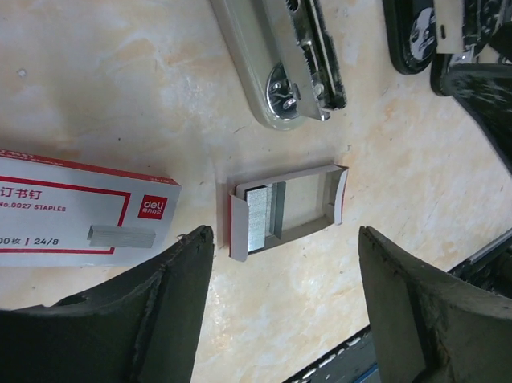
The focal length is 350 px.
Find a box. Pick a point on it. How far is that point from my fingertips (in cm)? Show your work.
Where the fingertips would meet: pixel (285, 235), depth ~ 14.9 cm
Box: pixel (53, 212), depth ~ 11.8 cm
Ahead = object depth - fingertip depth = 11.8 - 14.9 = -3.1 cm
Right of the fingertips ~ -8.0 cm
Down from the fingertips ~ -1.2 cm
Distance = sqrt(ahead**2 + right**2 + down**2) = sqrt((-3.1)**2 + (-8.0)**2 + (-1.2)**2) = 8.7 cm
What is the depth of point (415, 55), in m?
0.206
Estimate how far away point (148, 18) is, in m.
0.125
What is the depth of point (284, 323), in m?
0.246
